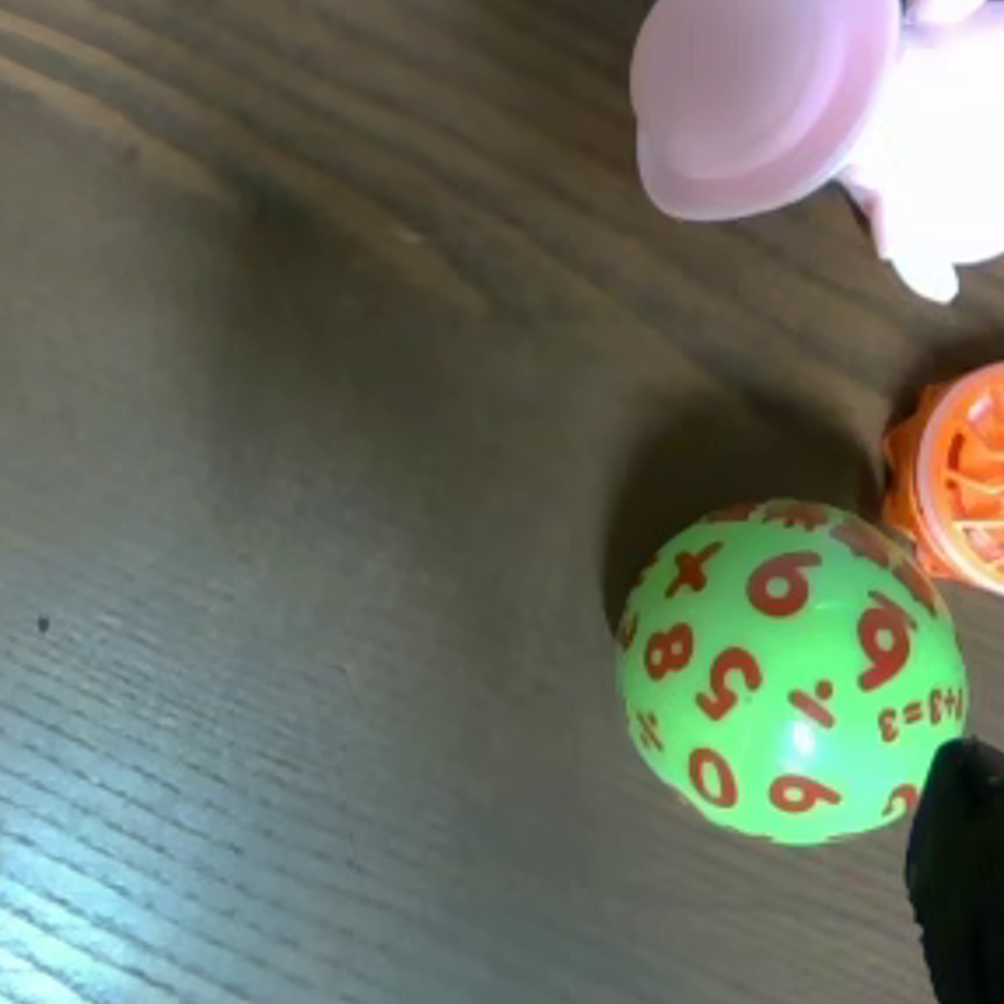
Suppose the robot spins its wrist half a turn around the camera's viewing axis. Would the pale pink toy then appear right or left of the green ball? Left.
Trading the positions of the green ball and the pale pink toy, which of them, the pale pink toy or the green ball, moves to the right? The green ball.
